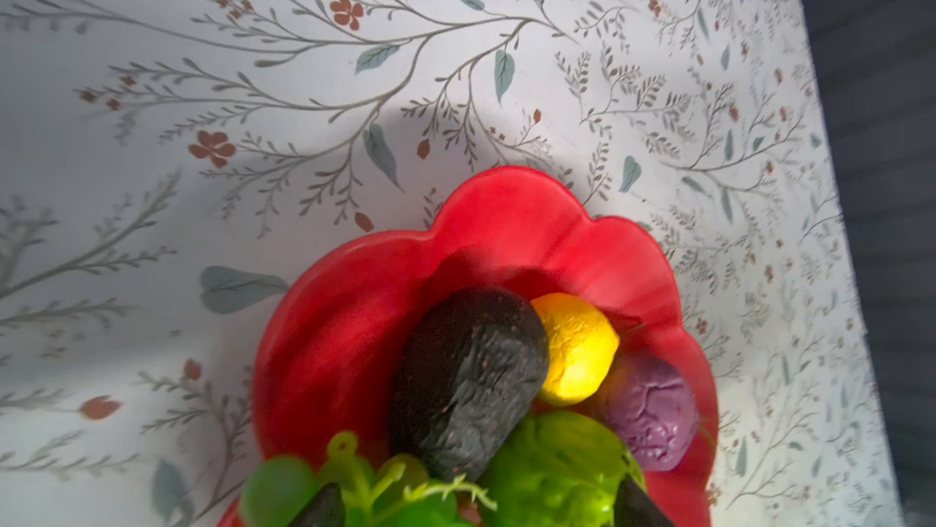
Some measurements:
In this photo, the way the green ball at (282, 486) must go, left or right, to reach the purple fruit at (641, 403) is right.
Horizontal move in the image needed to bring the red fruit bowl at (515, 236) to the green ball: left.
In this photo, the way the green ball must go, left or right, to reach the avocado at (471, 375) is right.
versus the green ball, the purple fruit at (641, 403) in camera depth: farther
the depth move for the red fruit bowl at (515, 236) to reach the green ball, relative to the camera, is closer
